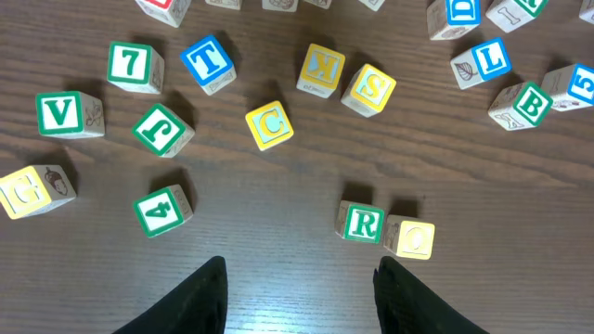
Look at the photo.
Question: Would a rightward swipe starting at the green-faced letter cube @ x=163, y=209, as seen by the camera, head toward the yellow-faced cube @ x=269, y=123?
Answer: yes

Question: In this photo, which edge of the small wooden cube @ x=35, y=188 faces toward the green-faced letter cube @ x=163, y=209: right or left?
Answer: right

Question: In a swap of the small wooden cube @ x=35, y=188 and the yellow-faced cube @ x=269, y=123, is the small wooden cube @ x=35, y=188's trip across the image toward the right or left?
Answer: right

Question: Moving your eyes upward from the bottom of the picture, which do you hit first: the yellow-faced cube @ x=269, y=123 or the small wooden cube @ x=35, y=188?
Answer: the small wooden cube

